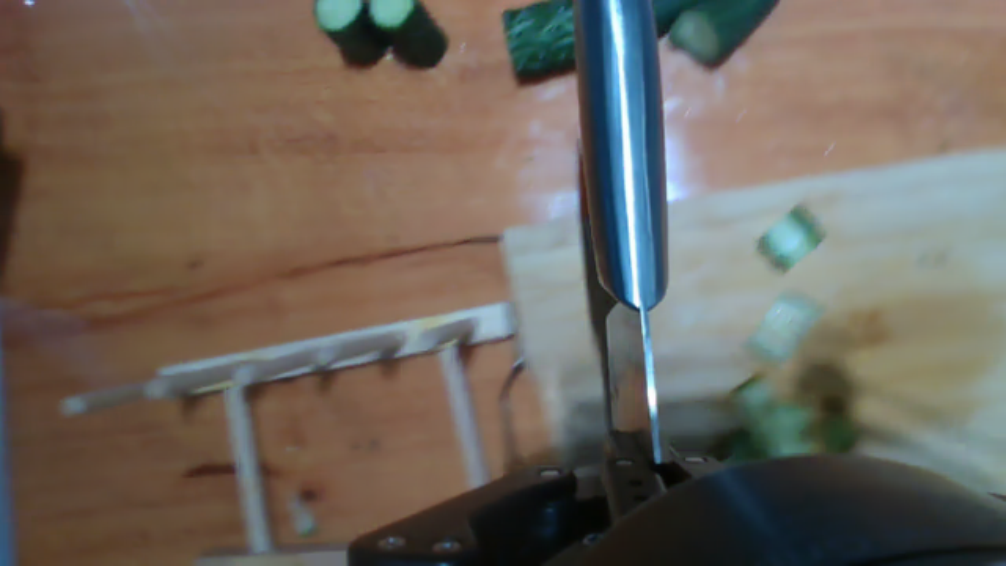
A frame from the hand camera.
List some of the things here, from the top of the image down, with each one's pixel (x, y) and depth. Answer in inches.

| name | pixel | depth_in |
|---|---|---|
| green cucumber piece | [539, 36] | 14.8 |
| cucumber slice | [797, 233] | 14.6 |
| wooden cutting board | [909, 274] | 14.2 |
| cucumber slice | [791, 318] | 14.6 |
| white rack | [272, 365] | 16.2 |
| cucumber slice | [755, 395] | 14.7 |
| cucumber slice | [785, 433] | 14.3 |
| green cucumber piece | [837, 434] | 14.5 |
| green cucumber piece | [741, 445] | 14.7 |

